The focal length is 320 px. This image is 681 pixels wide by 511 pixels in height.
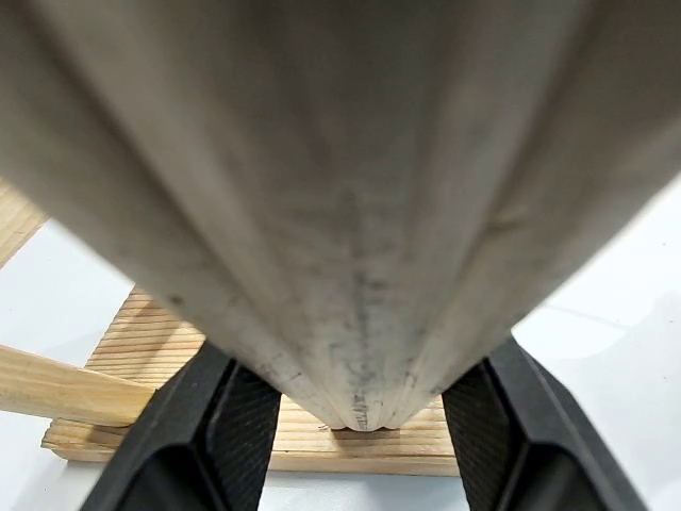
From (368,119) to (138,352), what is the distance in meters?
0.230

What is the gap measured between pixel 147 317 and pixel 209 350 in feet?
0.631

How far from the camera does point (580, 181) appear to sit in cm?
3.9

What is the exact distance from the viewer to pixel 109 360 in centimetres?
20.7

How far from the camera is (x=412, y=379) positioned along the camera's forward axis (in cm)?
7.0

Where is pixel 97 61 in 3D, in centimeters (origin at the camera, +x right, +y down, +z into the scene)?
(-2.5, -2.1, 3.1)

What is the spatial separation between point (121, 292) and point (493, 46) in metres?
0.307

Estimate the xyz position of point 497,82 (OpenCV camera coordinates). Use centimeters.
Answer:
(1.5, -1.9, 3.2)

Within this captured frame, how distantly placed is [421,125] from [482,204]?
0.013m

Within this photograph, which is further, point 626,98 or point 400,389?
point 400,389

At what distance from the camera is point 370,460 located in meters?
0.132

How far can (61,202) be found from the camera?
0.040 meters

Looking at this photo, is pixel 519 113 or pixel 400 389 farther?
pixel 400 389

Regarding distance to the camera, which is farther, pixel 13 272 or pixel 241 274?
pixel 13 272

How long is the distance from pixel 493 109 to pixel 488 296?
29 millimetres

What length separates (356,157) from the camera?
0.118 ft

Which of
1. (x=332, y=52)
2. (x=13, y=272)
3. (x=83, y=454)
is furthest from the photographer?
(x=13, y=272)

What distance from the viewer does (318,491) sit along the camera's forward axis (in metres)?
0.148

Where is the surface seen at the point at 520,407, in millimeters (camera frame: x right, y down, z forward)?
(31, 23, 58)

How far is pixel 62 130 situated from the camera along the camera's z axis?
35 mm

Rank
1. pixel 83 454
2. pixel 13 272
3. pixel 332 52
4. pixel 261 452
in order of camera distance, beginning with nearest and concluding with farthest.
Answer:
pixel 332 52, pixel 261 452, pixel 83 454, pixel 13 272

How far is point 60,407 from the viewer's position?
129mm
